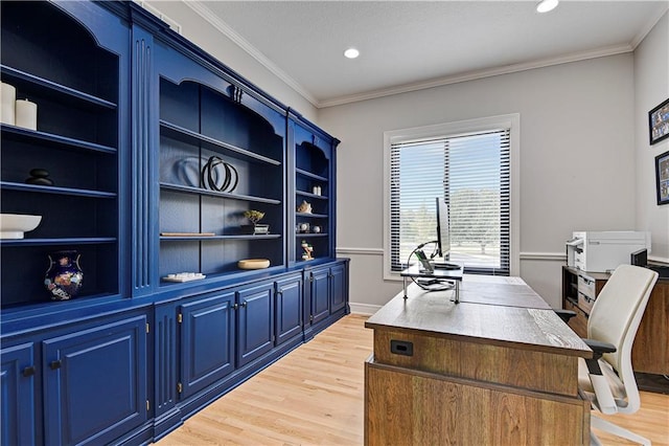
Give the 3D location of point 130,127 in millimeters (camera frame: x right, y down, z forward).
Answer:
(-1195, -559, 1830)

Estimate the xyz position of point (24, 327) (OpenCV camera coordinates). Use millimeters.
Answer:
(-1326, 445, 1339)

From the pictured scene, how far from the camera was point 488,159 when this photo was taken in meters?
3.76

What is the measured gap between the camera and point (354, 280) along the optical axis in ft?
14.7

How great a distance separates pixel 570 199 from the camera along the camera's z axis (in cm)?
339

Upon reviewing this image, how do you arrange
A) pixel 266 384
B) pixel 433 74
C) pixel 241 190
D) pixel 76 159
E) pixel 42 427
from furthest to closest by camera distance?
pixel 433 74, pixel 241 190, pixel 266 384, pixel 76 159, pixel 42 427

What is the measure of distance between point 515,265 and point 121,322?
3.74m

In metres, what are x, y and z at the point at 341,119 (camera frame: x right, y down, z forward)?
(0.10, -1.50, 4.57)

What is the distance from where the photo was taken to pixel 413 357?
4.60 feet

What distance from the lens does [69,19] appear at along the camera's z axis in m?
1.64

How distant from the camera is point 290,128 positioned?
3.46 metres

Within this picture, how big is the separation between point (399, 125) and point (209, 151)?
2513mm

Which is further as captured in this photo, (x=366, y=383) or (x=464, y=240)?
(x=464, y=240)

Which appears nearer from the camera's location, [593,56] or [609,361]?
[609,361]

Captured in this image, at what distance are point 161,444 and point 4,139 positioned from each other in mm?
1838

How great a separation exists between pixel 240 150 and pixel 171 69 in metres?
0.82

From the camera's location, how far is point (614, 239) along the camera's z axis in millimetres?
2686

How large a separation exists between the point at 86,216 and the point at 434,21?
3.12 meters

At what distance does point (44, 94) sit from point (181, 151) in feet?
3.08

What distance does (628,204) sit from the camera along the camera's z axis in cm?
318

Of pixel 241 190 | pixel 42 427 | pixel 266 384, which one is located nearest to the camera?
pixel 42 427

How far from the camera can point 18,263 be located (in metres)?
1.64

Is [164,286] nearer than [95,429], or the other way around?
[95,429]
